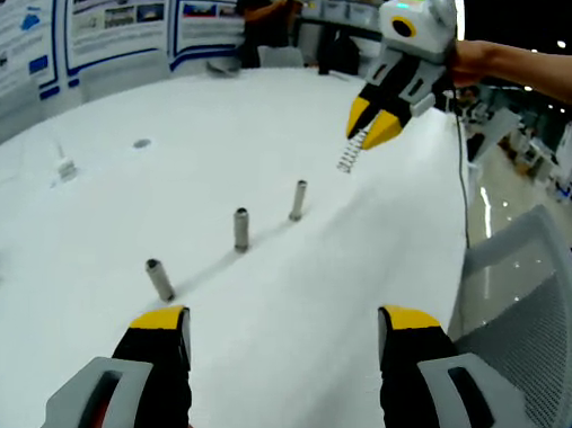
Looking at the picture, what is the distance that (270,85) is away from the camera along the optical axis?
2.909 feet

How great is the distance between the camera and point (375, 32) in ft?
5.52

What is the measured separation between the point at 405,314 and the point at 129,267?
26.4cm

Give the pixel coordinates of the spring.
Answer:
[350,153]

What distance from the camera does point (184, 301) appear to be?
212mm

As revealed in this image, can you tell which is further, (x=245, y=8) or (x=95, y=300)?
(x=245, y=8)

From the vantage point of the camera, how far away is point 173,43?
158.2 cm

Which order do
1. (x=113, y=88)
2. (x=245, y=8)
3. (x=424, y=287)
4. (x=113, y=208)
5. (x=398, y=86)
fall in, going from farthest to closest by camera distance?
(x=245, y=8) → (x=113, y=88) → (x=113, y=208) → (x=424, y=287) → (x=398, y=86)

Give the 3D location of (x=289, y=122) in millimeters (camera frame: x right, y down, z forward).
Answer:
(9, -234, 580)

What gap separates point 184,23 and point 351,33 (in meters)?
1.92

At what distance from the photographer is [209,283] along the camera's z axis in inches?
9.14

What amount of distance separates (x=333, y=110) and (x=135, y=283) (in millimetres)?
722

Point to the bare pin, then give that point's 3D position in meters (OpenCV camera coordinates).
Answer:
[299, 201], at (0.017, -0.016, 0.298)

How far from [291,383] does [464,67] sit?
0.37 m

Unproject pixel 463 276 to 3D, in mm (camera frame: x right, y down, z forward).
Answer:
(284, 106, 299)

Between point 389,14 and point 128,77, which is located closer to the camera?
point 389,14

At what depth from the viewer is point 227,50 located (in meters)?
2.06

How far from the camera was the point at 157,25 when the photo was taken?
134.2cm

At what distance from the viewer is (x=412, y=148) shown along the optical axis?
0.60m
